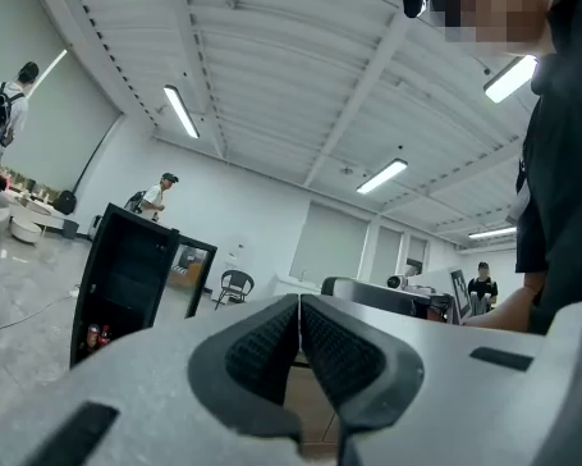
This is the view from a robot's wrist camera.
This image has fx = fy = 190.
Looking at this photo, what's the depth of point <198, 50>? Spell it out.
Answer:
five feet
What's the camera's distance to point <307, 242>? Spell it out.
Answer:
thirteen feet
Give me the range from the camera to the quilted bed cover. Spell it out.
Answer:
no quilted bed cover in view
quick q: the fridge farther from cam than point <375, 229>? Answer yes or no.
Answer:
no
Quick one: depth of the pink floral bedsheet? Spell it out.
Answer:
not found
